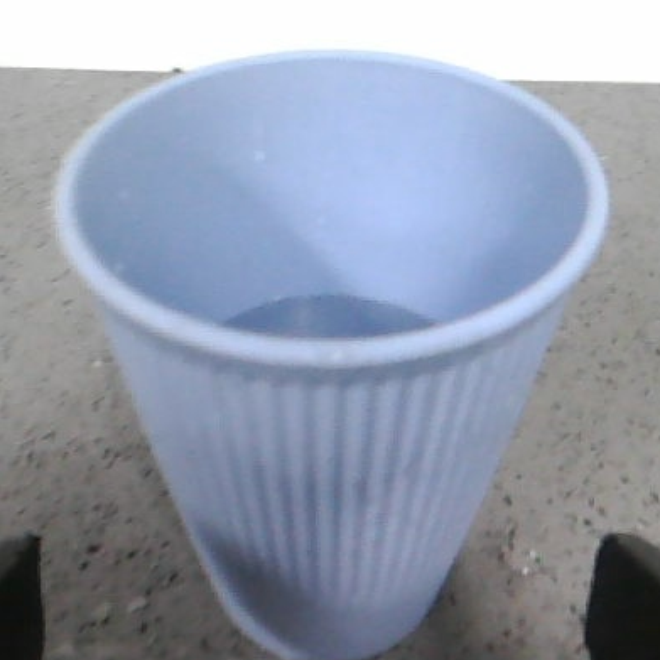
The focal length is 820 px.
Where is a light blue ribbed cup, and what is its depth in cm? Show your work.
Position in the image: (330, 247)
Opposite edges: (186, 526), (399, 57)
Apparent span = √((399 − 186)² + (526 − 57)²) = 515 px
Physical span ≈ 9.5 cm
Distance = focal length × physical span / apparent span = 820 × 9.5 / 515 = 15.1 cm
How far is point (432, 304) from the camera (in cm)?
15.8
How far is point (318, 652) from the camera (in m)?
0.177
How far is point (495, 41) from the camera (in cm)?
35.8
